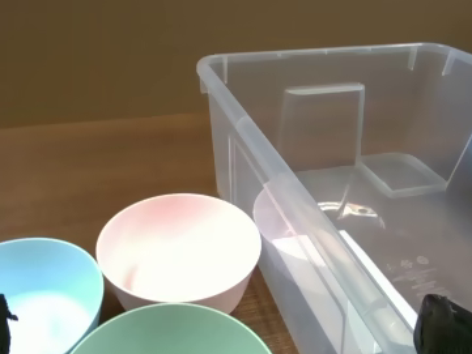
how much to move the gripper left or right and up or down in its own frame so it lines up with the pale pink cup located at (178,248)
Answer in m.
Left 0.03 metres and down 0.15 metres

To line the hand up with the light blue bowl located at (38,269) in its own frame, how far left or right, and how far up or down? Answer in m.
Left 0.13 metres and down 0.13 metres

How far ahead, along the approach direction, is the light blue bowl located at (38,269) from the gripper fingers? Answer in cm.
18 centimetres

